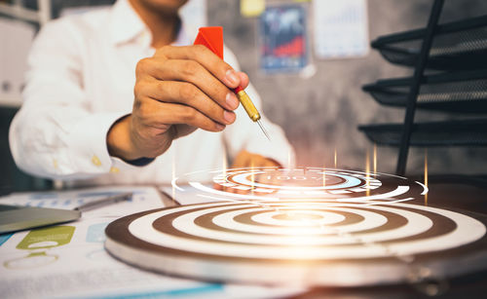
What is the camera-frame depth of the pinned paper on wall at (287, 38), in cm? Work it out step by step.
Edges: (284, 4), (284, 72)
Real span across the line of sight: about 32.4 cm
Apparent span = 72 - 4 = 68 px
Focal length: about 350 px
Depth = focal length * real span / apparent span = 350 * 32.4 / 68 = 166.8 cm
